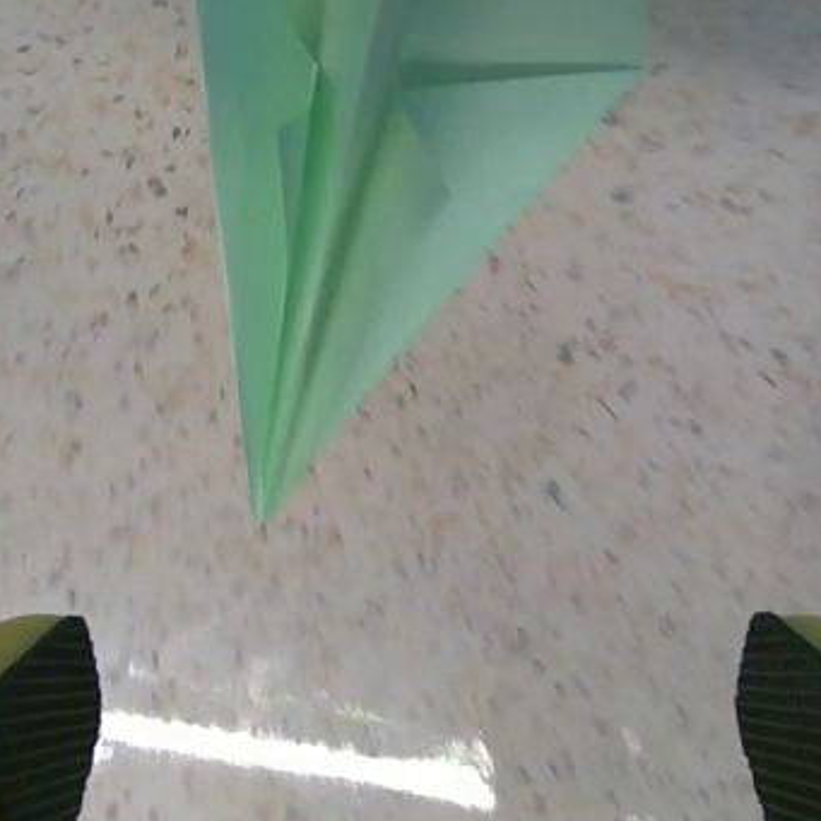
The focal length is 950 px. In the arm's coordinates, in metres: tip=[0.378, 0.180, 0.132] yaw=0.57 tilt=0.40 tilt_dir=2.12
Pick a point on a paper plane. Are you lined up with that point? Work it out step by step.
Paper plane: pixel (403, 87)
Spot straight below the gripper: (412, 437)
Gap right in the image ≈ -0.002 m
Gap up in the image ≈ 0.077 m
Image right, in the arm's axes = (cos(yaw), sin(yaw)) = (cos(0.57), sin(0.57)) = (0.842, 0.540)
Image up, in the arm's axes = (-sin(yaw), cos(yaw)) = (-0.540, 0.842)
Move = gap right · image right + gap up · image up = -0.002 · (0.842, 0.540) + 0.077 · (-0.540, 0.842) = (-0.043, 0.064) m
Goal = tip + move = (0.378, 0.180) + (-0.043, 0.064) = (0.335, 0.244) m
Length of the move = √((-0.043)² + 0.064²) = 0.077 m
Lined up (within 0.02 m)? 0.077 ≥ 0.02, so no
